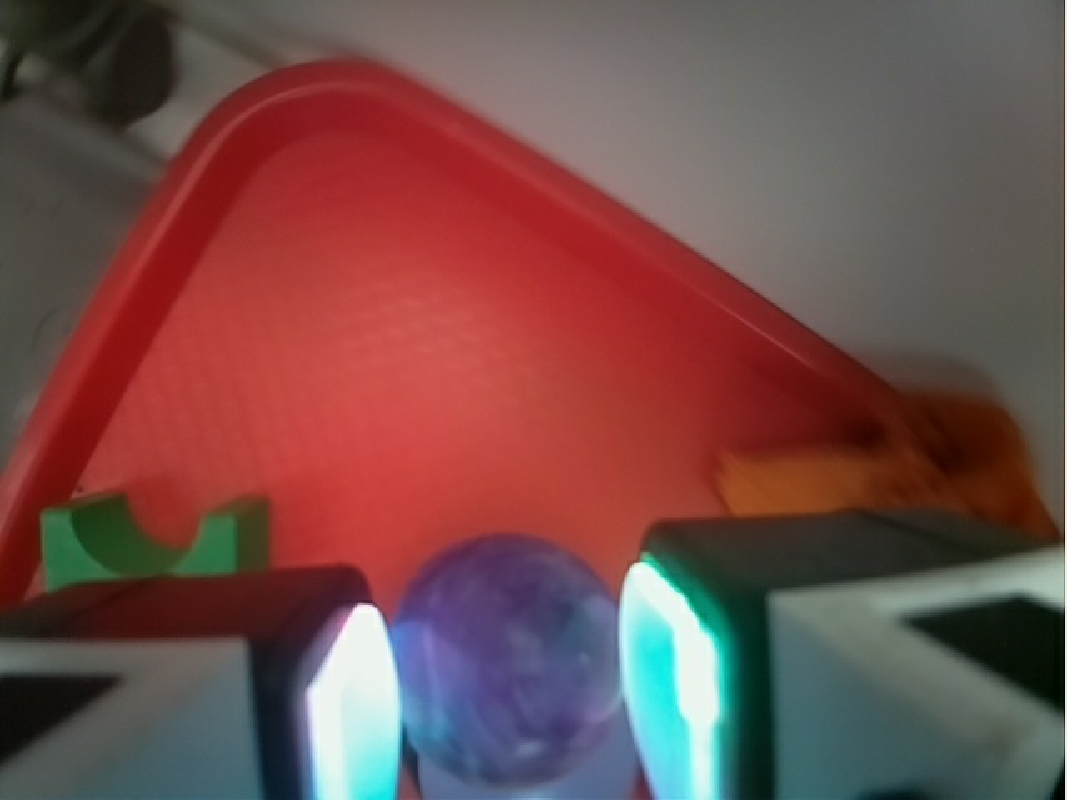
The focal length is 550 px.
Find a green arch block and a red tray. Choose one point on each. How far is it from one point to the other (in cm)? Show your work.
Green arch block: pixel (145, 544), depth ≈ 17.2 cm
Red tray: pixel (417, 369), depth ≈ 18.1 cm
Gap in the image plane ≈ 10.5 cm
Depth gap = 18.1 - 17.2 = 0.9 cm
Distance = √(gap in the image plane² + depth gap²) = √(10.5² + 0.9²) = 10.5 cm
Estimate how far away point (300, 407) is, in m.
0.178
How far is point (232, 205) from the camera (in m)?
0.169
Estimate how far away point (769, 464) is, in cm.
18.6
